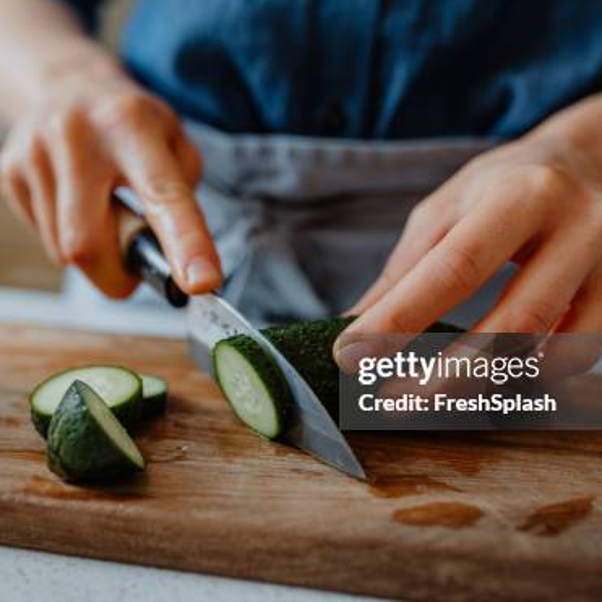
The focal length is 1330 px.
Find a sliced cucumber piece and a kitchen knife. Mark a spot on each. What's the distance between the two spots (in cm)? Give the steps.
Sliced cucumber piece: pixel (265, 375), depth ≈ 49.6 cm
Kitchen knife: pixel (224, 325), depth ≈ 54.8 cm
Offset across the image ≈ 2.3 cm
Depth offset = 54.8 - 49.6 = 5.2 cm
Straight-line distance = sqrt(offset across the image^2 + depth offset^2) = sqrt(2.3^2 + 5.2^2) = 5.7 cm
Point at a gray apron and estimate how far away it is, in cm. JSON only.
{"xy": [339, 226], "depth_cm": 65.6}
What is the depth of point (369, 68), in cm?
63.8
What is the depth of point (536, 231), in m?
0.512
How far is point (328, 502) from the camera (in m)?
0.469
